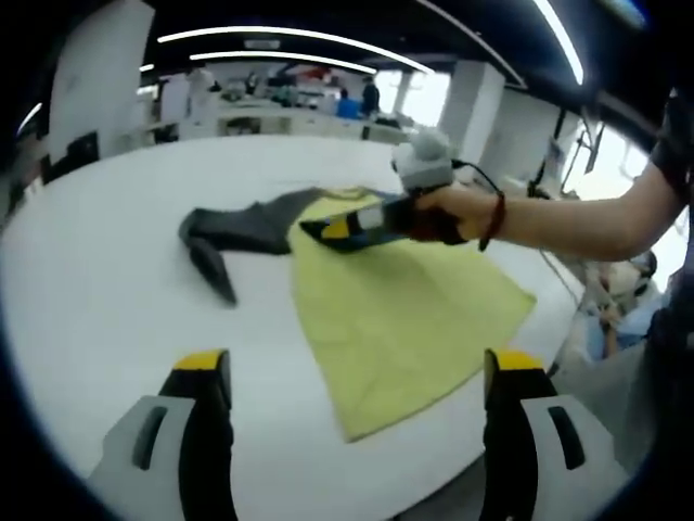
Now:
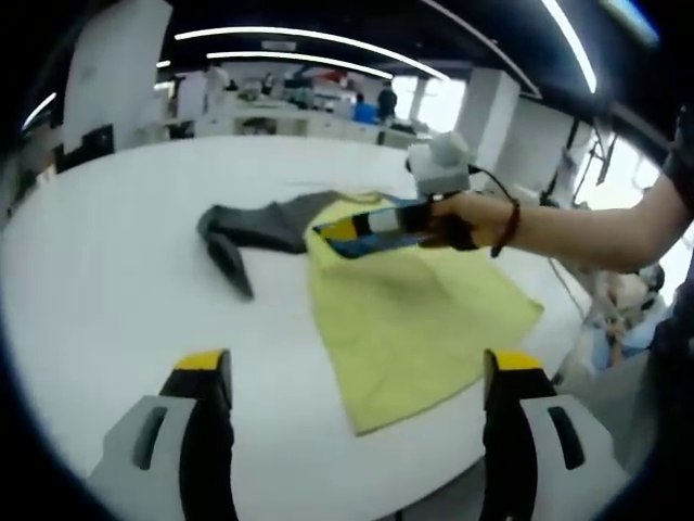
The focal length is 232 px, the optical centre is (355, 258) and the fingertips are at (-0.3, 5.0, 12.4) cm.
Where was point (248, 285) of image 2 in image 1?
[231, 290]
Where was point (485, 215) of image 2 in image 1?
[470, 208]
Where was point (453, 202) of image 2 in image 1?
[438, 196]
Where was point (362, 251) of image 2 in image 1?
[348, 249]
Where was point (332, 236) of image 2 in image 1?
[316, 235]
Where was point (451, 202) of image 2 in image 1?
[436, 196]
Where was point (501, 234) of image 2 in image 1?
[488, 227]
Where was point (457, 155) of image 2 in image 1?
[440, 151]
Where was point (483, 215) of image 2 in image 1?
[467, 208]
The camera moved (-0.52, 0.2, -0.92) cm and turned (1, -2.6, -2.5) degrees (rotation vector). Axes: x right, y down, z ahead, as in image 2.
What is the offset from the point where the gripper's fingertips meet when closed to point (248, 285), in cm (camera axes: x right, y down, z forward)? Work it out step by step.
Match in image 1: (231, 290)
Lens distortion: too large to triangulate
Depth by eye ≈ 24.1 cm
Right of the camera ≈ -12.1 cm
Down from the camera ≈ 3.1 cm
Offset = (right, down, depth) - fingertips = (-12.1, 3.1, 24.1) - (-0.3, 5.0, 12.4) = (-11.8, -1.9, 11.7) cm
Between the fingers? no
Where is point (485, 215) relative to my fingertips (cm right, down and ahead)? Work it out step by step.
Match in image 1: (470, 208)
Lens distortion: too large to triangulate
Depth by eye ≈ 23.3 cm
Right of the camera ≈ 14.8 cm
Down from the camera ≈ -4.9 cm
Offset = (right, down, depth) - fingertips = (14.8, -4.9, 23.3) - (-0.3, 5.0, 12.4) = (15.1, -9.9, 10.9) cm
Between the fingers? no
